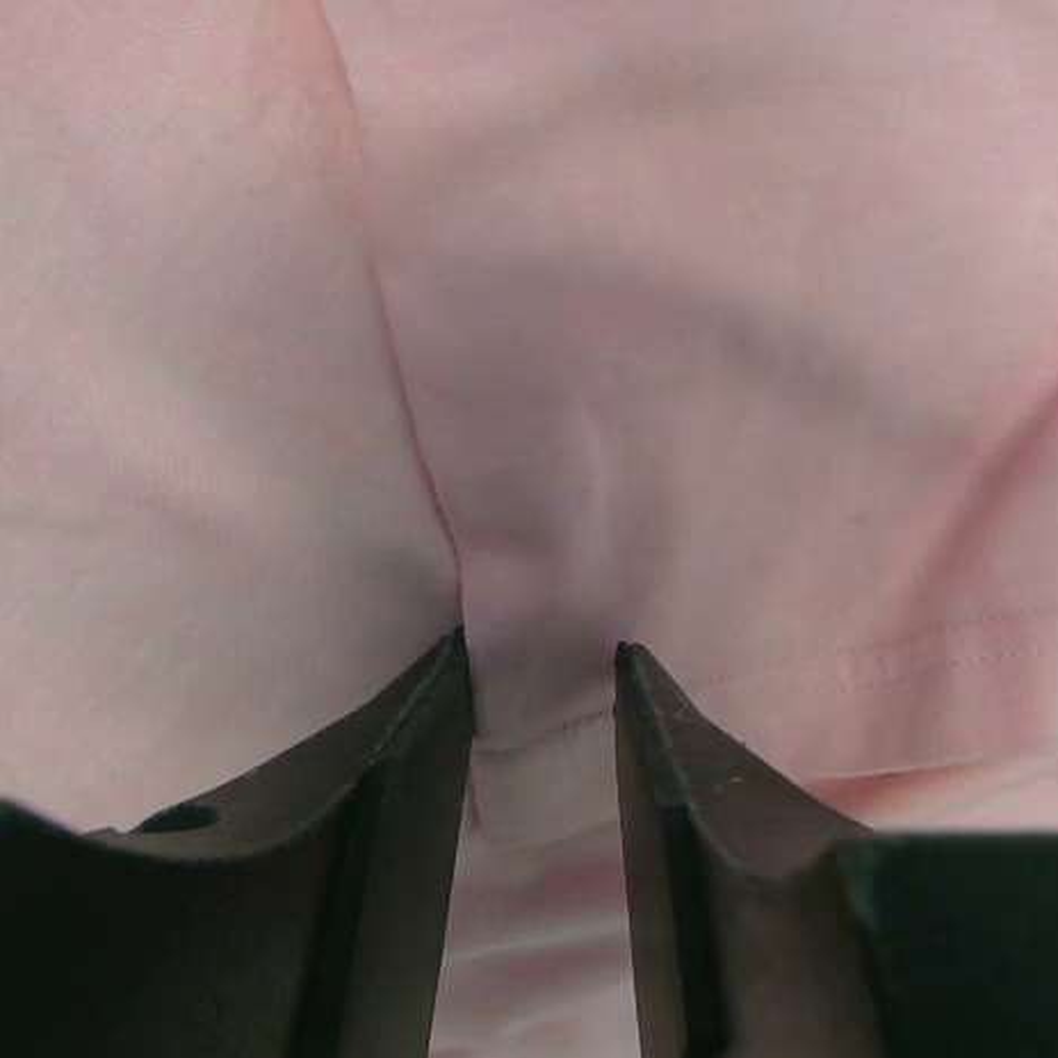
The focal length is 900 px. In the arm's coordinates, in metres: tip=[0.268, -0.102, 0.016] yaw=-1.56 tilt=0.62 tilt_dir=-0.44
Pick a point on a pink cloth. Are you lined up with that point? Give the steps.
Pink cloth: pixel (837, 352)
Going straight down, the gripper lands at: (533, 643)
Offset right in the picture ≈ 0.054 m
Offset up in the picture ≈ 0.048 m
Picture right, in the arm's axes = (cos(yaw), sin(yaw)) = (cos(-1.56), sin(-1.56)) = (0.011, -1.000)
Picture up, in the arm's axes = (-sin(yaw), cos(yaw)) = (1.000, 0.011)
Move = offset right × picture right + offset up × picture up = 0.054 × (0.011, -1.000) + 0.048 × (1.000, 0.011) = (0.049, -0.053) m
New position = tip + move = (0.268, -0.102) + (0.049, -0.053) = (0.317, -0.155) m
Distance to move = √(0.049² + (-0.053)²) = 0.072 m
Lined up (within 0.02 m)? 0.072 ≥ 0.02, so no
